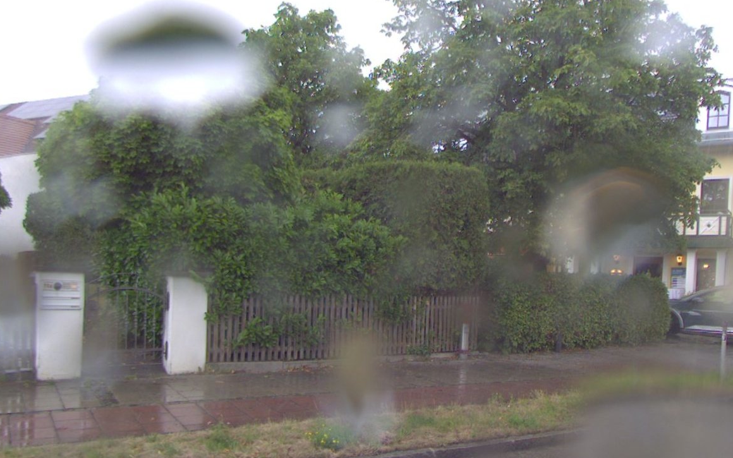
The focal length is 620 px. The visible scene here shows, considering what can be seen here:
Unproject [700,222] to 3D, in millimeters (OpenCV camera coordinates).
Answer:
(12345, -222, 23044)

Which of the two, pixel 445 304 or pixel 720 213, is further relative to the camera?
pixel 720 213

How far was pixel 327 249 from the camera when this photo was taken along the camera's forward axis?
377 inches

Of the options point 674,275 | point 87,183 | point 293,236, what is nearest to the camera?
point 87,183

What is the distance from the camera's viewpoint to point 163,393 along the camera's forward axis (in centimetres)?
813

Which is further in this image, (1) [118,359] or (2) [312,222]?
(2) [312,222]

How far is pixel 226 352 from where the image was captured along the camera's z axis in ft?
28.6

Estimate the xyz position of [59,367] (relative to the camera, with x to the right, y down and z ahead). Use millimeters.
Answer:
(-3740, 1629, 7484)

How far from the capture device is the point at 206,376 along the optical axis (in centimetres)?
826

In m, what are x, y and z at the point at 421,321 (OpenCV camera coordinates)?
(0.99, 1.58, 10.98)

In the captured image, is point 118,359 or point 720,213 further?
point 720,213

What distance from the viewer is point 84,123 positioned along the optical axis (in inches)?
330

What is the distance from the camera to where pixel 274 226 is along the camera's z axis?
353 inches

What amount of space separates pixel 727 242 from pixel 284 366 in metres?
20.6

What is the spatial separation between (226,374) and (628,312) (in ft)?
33.0

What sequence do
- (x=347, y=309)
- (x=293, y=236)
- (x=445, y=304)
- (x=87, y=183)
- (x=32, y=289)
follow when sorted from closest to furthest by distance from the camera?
(x=32, y=289)
(x=87, y=183)
(x=293, y=236)
(x=347, y=309)
(x=445, y=304)

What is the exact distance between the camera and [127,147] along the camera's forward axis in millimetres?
8189

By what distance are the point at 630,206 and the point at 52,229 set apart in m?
18.7

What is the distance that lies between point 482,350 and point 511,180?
312cm

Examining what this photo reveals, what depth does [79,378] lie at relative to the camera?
7.39 metres

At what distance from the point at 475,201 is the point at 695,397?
476 cm

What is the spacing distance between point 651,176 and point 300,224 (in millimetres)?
7682

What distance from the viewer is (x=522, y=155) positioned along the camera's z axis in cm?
1244
